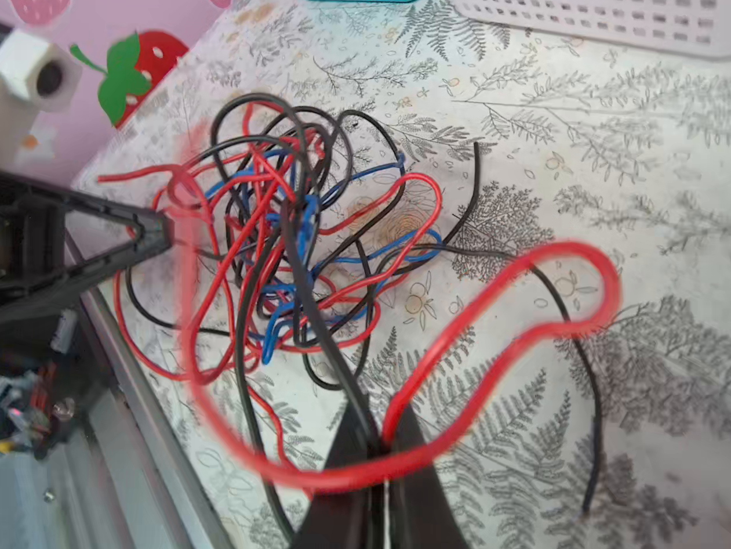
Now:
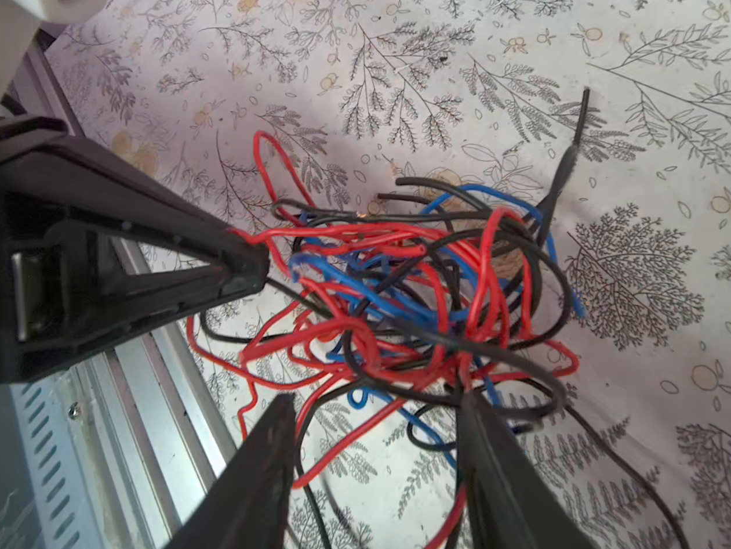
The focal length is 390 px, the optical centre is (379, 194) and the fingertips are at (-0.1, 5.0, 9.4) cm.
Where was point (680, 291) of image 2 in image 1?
[536, 230]
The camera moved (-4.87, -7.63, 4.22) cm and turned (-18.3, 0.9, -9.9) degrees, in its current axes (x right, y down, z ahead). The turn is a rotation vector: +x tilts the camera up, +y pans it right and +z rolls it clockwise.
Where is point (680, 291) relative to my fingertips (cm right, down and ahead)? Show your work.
Same point in image 1: (536, 230)
Lens distortion: small
With the camera's turn undone = (536, 230) rotated by (18.3, -0.9, 9.9) degrees = (533, 131)
Shift in y = 131 - 291 = -160 px
Pixels from centre = 131 - 194 = -63 px
Depth = (focal length × move down - pixels from centre × move ahead) / shift = (390 × (-7.63) - (-63) × 4.22) / (-160) = (-2975.7 - (-265.86)) / (-160) = -2709.84 / (-160) = 16.9 cm
Right of the camera ≈ 13.1 cm
Down from the camera ≈ 3.9 cm
Offset = (right, down, depth) - fingertips = (13.1, 3.9, 16.9) - (-0.1, 5.0, 9.4) = (13.2, -1.1, 7.5) cm
Between the fingers? no
